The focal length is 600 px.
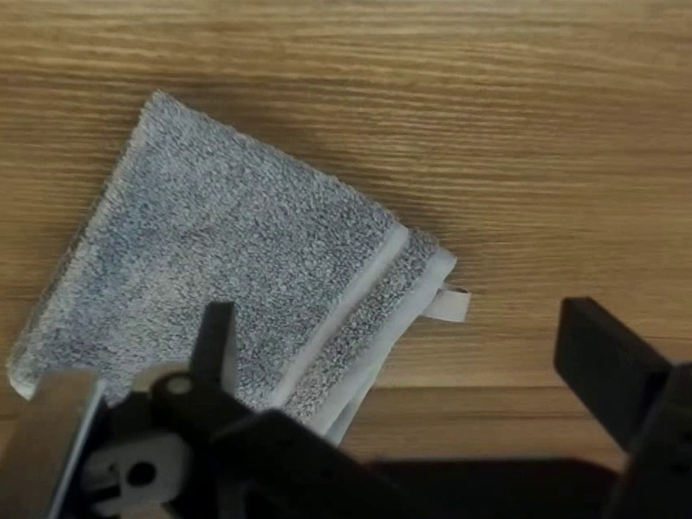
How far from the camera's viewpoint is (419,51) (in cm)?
31.2

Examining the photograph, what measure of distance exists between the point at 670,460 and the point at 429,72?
0.850 ft

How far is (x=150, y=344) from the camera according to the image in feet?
1.09

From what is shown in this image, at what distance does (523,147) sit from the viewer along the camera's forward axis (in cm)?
33.7

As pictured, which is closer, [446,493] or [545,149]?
[446,493]

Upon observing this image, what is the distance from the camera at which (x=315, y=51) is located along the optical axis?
0.31 meters

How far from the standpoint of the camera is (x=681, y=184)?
1.169ft

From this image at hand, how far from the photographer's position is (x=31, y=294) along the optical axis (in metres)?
0.33

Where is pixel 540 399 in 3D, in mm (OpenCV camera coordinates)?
(125, 91, 397)

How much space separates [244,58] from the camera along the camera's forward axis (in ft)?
0.99

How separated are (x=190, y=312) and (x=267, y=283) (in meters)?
0.05

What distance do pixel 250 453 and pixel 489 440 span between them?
1.124 feet

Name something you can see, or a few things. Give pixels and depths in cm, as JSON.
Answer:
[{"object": "towel", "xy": [250, 231], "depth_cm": 31.8}]

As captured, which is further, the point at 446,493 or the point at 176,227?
the point at 176,227

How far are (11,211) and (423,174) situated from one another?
0.742 feet

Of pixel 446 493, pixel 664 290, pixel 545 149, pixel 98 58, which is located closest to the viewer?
pixel 446 493

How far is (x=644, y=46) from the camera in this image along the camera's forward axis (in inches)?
12.85

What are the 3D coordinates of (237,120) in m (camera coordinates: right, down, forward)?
(-0.057, -0.073, 0.312)
